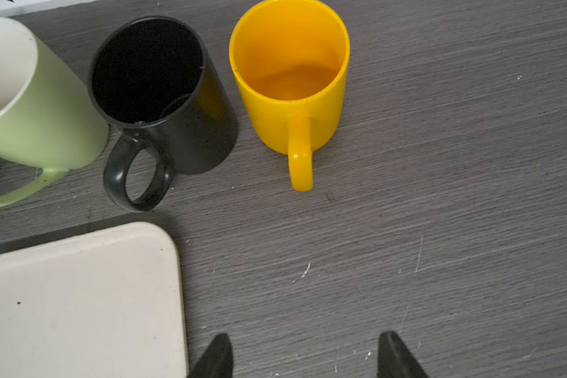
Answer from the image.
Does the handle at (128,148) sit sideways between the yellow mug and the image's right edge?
no
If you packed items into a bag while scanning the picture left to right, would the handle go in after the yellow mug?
no
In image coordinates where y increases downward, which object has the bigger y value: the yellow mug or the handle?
the handle
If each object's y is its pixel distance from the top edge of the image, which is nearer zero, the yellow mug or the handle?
the yellow mug
